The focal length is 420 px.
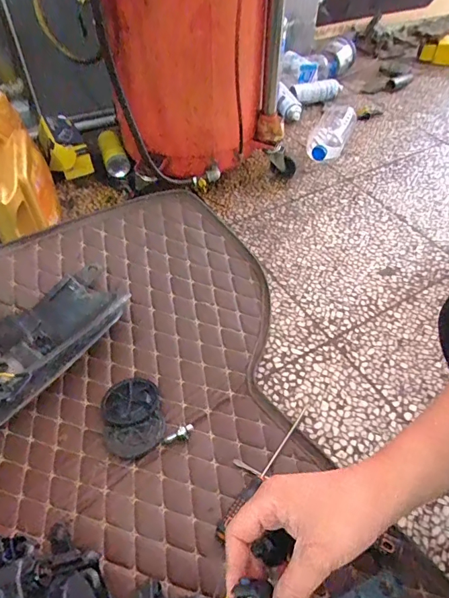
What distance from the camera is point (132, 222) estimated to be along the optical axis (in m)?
0.890

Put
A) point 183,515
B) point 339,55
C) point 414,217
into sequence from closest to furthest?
point 183,515, point 414,217, point 339,55

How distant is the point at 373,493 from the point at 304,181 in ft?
3.200

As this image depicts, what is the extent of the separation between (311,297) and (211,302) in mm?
220

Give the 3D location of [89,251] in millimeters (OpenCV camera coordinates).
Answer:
(-268, -94, 838)

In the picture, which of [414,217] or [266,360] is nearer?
[266,360]

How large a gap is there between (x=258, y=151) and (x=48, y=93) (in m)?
0.605

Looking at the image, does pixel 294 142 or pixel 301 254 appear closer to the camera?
pixel 301 254

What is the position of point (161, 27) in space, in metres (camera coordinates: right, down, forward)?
(-0.118, -0.512, 0.798)

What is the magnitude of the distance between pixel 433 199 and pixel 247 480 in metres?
0.918

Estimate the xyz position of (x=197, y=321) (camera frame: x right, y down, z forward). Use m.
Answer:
(-0.051, 0.044, 0.821)

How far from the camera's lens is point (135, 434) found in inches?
26.64

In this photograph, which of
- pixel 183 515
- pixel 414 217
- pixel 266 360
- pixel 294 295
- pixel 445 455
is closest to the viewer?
pixel 445 455

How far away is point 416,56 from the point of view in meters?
1.848

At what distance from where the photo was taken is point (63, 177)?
3.634ft

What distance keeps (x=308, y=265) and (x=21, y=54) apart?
92.4cm

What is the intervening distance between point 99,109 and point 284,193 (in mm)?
572

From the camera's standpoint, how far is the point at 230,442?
26.91 inches

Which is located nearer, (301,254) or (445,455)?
(445,455)

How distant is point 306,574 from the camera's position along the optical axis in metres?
0.296

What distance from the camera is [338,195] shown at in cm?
113.7

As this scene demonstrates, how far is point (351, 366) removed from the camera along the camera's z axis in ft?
2.602

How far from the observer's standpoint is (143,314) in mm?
816
